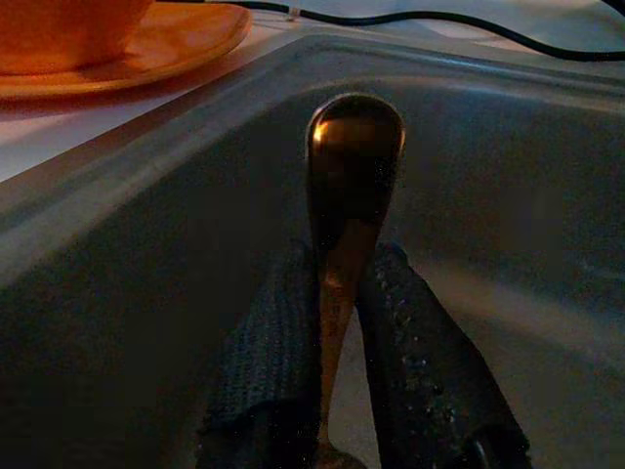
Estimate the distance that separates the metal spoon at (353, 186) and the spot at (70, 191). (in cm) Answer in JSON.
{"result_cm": 9.9}
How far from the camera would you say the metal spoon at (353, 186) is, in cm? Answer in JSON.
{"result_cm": 8.0}
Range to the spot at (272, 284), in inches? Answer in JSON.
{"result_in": 3.1}
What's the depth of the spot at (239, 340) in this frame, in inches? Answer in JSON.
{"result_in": 2.6}
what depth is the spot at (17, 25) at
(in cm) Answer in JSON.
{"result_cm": 17.0}
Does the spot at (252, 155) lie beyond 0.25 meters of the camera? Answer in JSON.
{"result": false}
